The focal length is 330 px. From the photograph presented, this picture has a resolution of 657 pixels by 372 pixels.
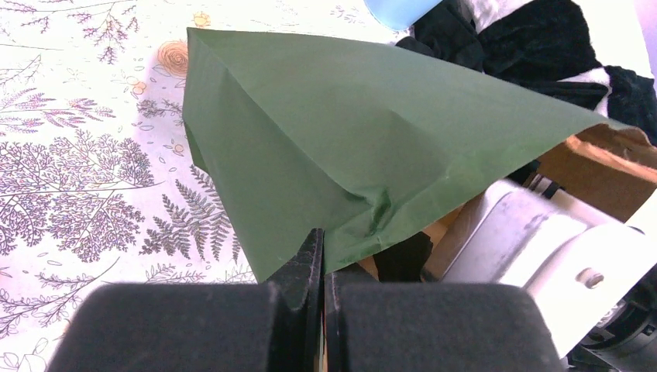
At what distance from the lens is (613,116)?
1.514 feet

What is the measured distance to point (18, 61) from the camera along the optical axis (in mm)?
259

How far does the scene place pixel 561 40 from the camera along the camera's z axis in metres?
0.486

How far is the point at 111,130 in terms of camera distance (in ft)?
0.932

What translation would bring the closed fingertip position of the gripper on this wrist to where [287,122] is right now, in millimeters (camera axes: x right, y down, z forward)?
(-18, -49, 3)

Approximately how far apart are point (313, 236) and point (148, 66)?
28.0 centimetres

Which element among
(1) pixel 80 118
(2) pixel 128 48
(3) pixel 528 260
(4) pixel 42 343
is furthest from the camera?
(2) pixel 128 48

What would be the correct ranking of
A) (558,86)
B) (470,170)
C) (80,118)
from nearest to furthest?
1. (470,170)
2. (80,118)
3. (558,86)

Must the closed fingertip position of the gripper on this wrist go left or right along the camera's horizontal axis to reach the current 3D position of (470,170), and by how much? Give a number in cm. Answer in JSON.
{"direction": "right", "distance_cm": 4.7}

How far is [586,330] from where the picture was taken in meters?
0.091

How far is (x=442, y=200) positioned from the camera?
107 millimetres

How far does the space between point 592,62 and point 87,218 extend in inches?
25.04

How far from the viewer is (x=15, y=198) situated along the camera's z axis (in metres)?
0.242

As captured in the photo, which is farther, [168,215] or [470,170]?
[168,215]

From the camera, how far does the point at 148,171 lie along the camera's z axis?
0.293m

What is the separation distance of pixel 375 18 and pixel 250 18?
21.1 cm

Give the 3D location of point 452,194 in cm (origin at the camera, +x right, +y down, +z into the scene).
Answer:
(3.9, 0.2, 10.6)

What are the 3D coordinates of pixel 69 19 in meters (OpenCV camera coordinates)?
(-0.224, -0.146, 0.283)

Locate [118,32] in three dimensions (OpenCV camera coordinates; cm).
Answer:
(-19.4, -14.5, 30.3)

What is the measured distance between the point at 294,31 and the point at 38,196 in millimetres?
315

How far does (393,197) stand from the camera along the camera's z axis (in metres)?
0.112

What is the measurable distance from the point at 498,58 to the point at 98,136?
0.560 m

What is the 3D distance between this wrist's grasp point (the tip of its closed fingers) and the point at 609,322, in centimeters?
13.6

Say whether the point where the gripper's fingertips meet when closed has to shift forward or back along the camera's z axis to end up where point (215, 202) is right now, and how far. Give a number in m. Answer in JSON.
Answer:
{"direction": "forward", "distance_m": 0.172}

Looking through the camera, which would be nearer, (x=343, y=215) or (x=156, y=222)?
(x=343, y=215)

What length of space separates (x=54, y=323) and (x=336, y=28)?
438 millimetres

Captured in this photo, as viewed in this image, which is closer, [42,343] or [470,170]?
[470,170]
